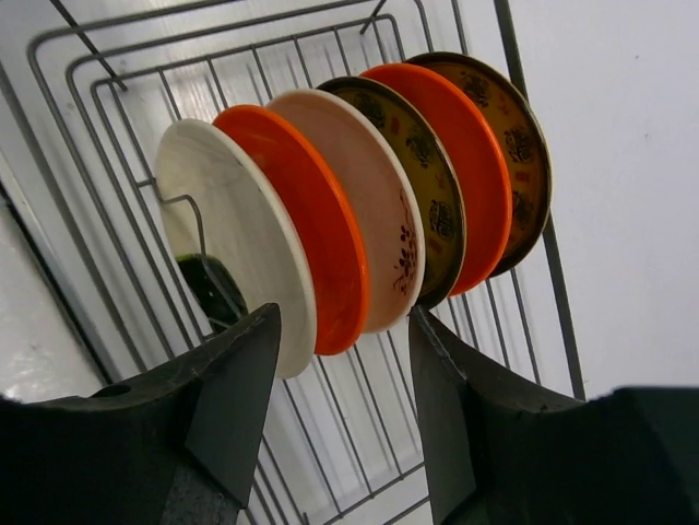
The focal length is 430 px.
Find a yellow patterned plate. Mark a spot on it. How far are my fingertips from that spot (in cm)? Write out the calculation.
Where the fingertips would meet: pixel (342, 314), depth ≈ 14.9 cm
Yellow patterned plate: pixel (401, 125), depth ≈ 21.7 cm
Ahead = object depth − fingertip depth = 21.7 − 14.9 = 6.8 cm
Right of the fingertips ≈ 2.7 cm
Down from the fingertips ≈ -8.7 cm
Distance = √(ahead² + right² + down²) = √(6.8² + 2.7² + (-8.7)²) = 11.4 cm
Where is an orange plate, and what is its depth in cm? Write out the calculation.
Pixel: (307, 186)
Edge pixels: (255, 106), (358, 336)
Span in pixels = √((358 − 255)² + (336 − 106)²) = 252 px
Actual span ≈ 12.2 cm
Distance from the camera = focal length × actual span / span in pixels = 430 × 12.2 / 252 = 20.8 cm
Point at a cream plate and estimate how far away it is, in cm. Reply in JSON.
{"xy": [251, 235], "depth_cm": 20.7}
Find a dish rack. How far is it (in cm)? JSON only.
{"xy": [113, 79], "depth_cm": 26.3}
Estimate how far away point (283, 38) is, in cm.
29.8
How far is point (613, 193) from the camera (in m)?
0.447
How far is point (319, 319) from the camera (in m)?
0.221
